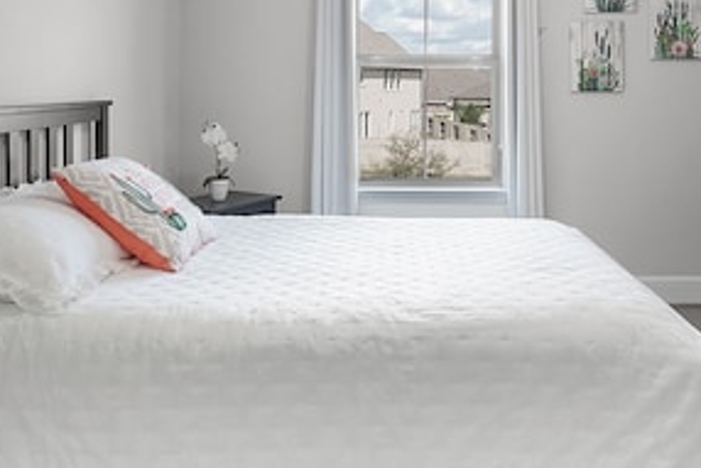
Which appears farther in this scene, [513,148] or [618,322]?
[513,148]

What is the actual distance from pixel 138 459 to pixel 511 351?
0.81 m

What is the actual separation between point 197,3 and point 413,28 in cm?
123

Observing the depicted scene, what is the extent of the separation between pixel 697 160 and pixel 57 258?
3.70 metres

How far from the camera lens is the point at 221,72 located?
4.64 meters

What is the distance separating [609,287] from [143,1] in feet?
9.17

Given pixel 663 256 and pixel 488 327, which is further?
pixel 663 256

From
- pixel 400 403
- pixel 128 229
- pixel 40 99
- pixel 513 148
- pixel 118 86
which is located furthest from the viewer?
pixel 513 148

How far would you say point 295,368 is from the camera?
6.01 ft

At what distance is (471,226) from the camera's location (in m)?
3.04

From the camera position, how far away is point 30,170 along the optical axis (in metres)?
2.87

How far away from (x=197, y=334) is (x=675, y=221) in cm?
351

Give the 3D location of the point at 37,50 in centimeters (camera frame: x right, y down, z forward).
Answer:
(-109, -65, 292)

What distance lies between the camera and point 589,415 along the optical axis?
1.78 metres

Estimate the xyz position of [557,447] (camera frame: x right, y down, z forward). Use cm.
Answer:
(44, 44, 178)

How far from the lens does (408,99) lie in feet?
15.7

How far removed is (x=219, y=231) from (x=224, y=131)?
1.67m

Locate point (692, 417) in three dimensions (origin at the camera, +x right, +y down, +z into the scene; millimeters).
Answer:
(713, 377, 1737)

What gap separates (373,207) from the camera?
4.77 m

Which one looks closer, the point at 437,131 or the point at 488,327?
the point at 488,327

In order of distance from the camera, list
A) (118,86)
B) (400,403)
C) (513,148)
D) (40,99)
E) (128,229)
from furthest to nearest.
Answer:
1. (513,148)
2. (118,86)
3. (40,99)
4. (128,229)
5. (400,403)

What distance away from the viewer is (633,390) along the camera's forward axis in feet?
5.77

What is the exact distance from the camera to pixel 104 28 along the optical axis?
3490 millimetres
